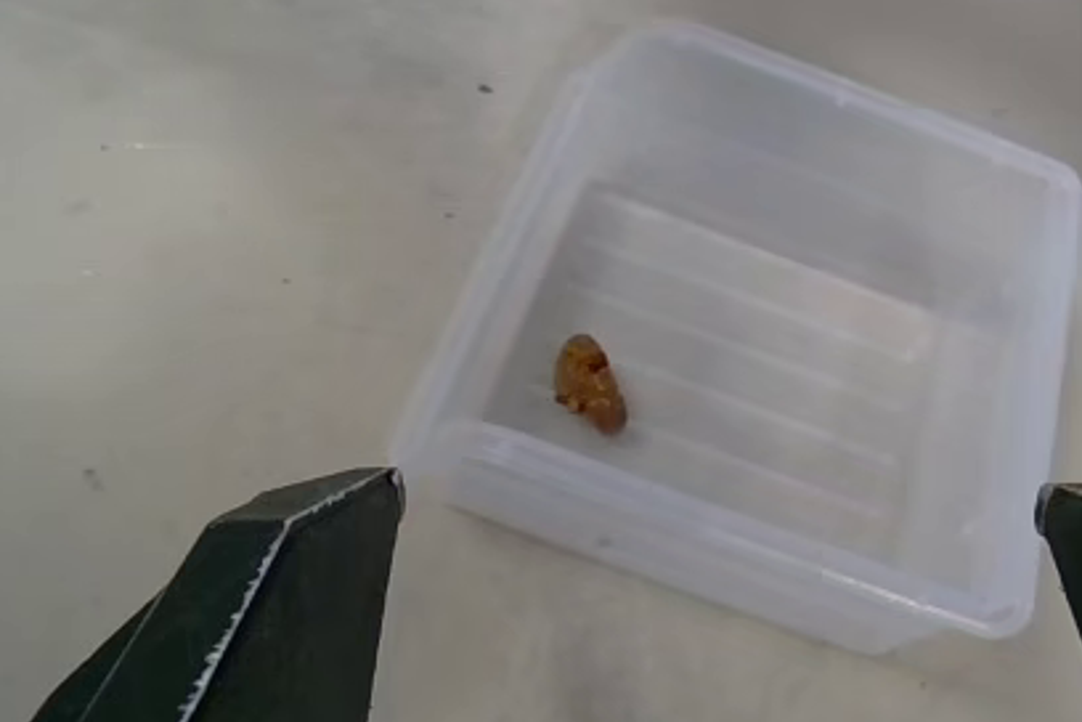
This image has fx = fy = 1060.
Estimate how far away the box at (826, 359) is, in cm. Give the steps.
Actual size: about 12.1 cm
Edge pixels: (491, 235), (1053, 444)
Size in pixels = sqrt((1053 - 491)^2 + (444 - 235)^2) = 600 px
Depth = focal length * actual size / size in pixels = 1060 * 12.1 / 600 = 21.4 cm
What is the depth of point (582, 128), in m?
0.232
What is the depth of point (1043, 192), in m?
0.251
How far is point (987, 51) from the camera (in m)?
0.278
